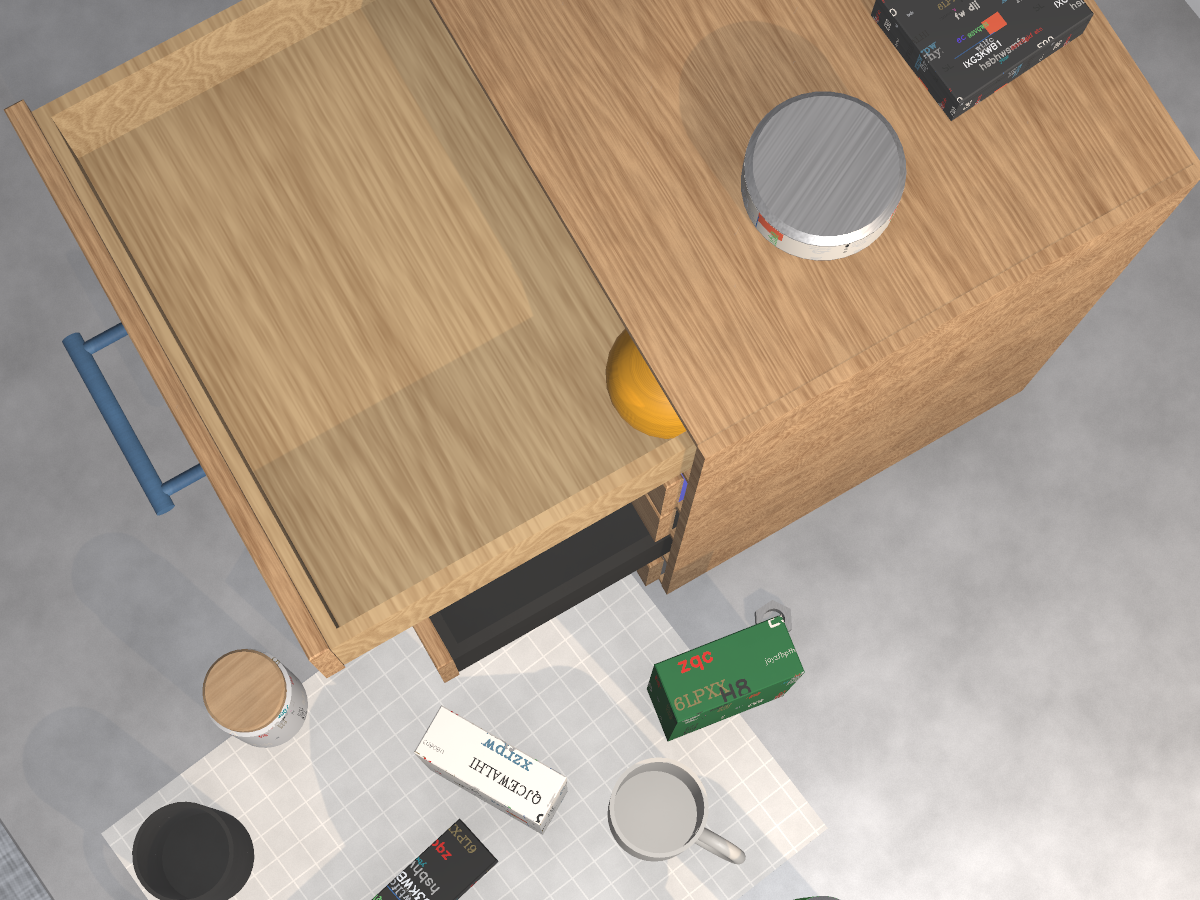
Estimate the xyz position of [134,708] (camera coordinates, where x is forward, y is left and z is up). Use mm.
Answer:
(1679, 340, -189)

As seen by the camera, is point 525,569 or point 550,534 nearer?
point 550,534

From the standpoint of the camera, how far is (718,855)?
5.355 ft

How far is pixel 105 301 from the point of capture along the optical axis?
1.74 metres

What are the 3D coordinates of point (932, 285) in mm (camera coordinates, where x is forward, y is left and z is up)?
(1223, -177, 88)

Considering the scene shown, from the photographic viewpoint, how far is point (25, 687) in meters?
1.68

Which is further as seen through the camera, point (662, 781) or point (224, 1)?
point (224, 1)

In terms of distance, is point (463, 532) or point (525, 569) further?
point (525, 569)

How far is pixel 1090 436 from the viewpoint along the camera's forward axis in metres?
1.73

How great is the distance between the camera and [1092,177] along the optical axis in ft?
4.05

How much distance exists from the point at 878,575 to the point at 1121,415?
223 mm

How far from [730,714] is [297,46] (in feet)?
1.94

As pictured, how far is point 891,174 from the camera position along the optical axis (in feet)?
3.93

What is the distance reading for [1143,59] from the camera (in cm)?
178.9

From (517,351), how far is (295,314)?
0.13 metres

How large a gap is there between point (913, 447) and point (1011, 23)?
1.702ft

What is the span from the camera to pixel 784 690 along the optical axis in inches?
64.05
